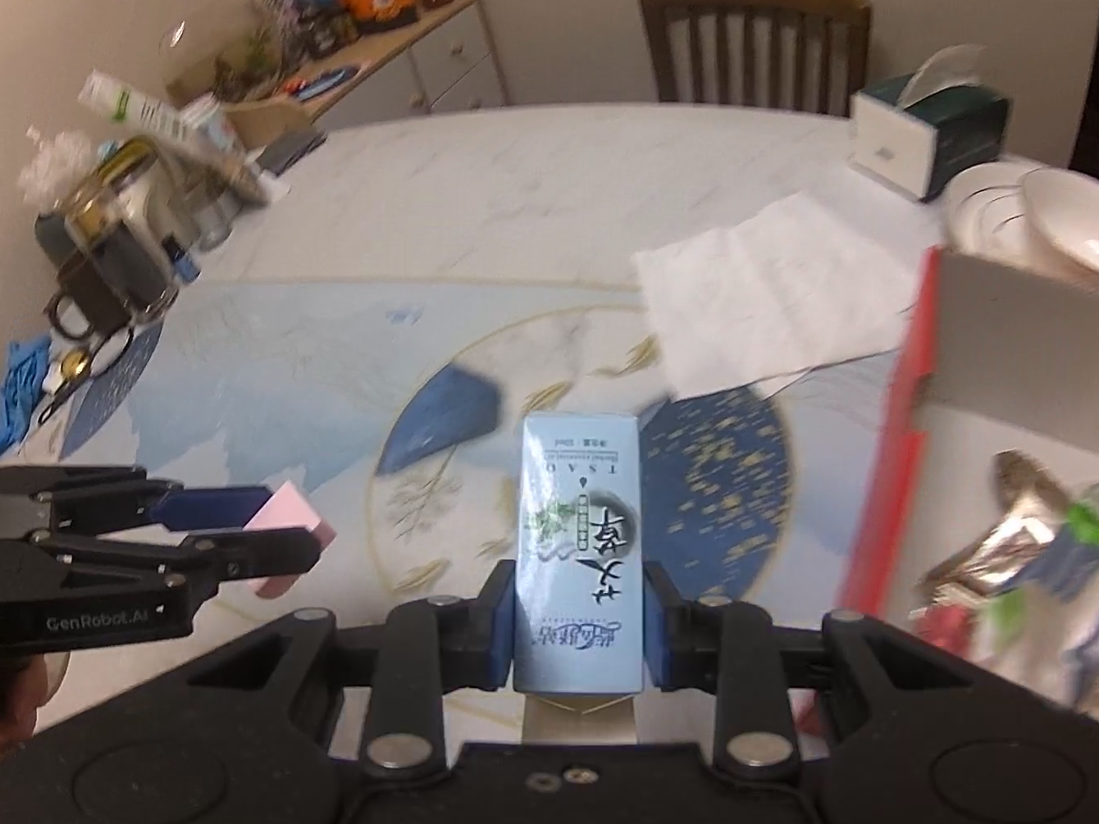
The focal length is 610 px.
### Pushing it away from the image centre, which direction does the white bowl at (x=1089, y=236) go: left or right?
Right

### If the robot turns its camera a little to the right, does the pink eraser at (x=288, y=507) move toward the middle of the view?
No

